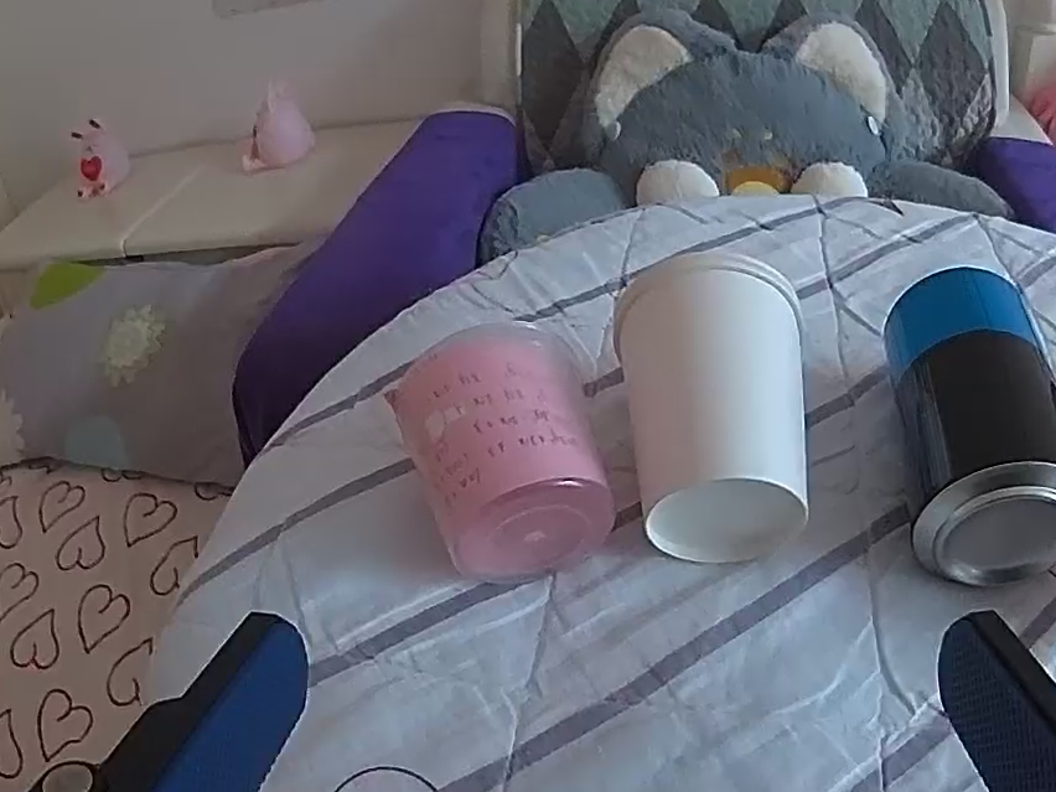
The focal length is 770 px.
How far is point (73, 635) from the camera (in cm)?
69.5
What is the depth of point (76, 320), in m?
0.902
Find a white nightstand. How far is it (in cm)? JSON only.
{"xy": [177, 208], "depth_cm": 108.7}
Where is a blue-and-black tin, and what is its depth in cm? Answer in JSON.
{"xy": [983, 426], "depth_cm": 22.3}
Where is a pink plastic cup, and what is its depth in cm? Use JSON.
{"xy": [503, 470], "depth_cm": 22.4}
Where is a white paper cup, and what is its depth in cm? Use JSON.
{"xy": [714, 413], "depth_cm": 23.8}
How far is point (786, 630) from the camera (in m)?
0.231
